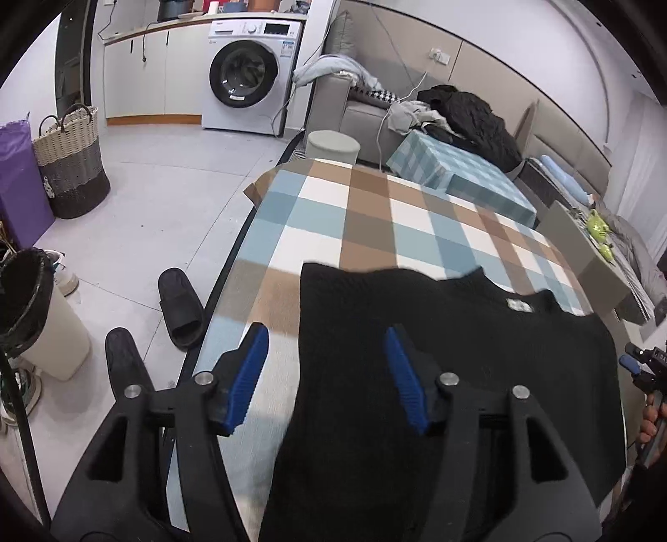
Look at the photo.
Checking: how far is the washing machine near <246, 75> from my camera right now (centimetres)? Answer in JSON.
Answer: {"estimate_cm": 144.8}
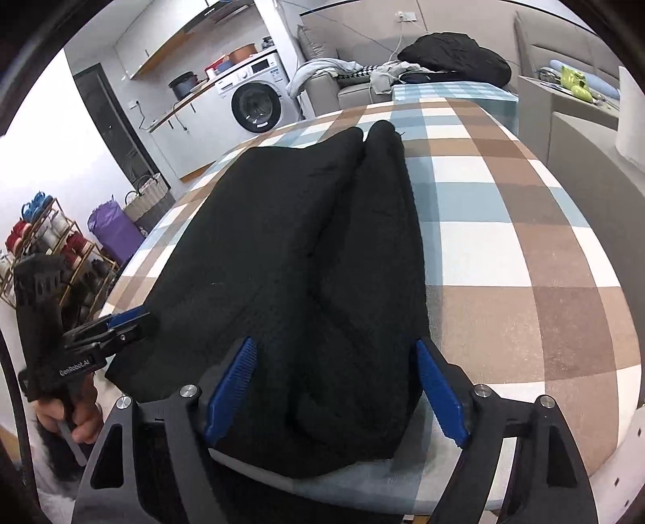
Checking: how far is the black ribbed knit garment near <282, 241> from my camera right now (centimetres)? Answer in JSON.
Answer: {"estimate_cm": 18.0}
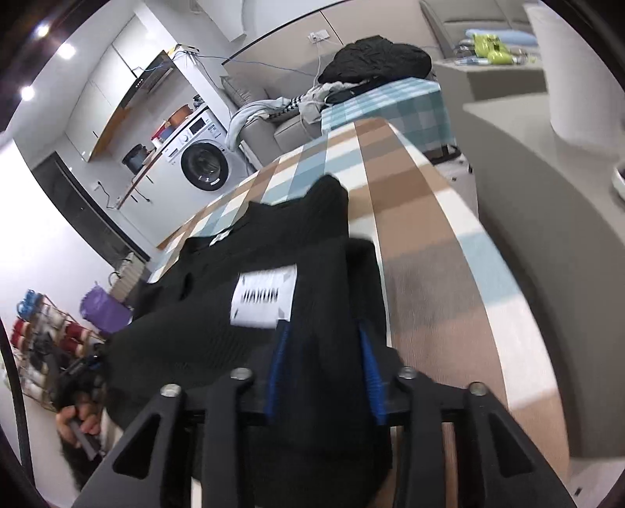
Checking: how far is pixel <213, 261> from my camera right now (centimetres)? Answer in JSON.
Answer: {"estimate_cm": 34.6}
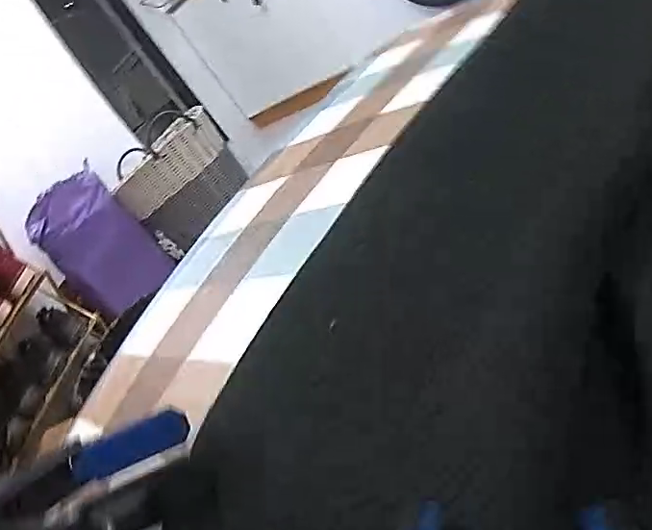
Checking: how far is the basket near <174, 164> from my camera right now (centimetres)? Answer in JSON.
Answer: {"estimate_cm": 177.1}
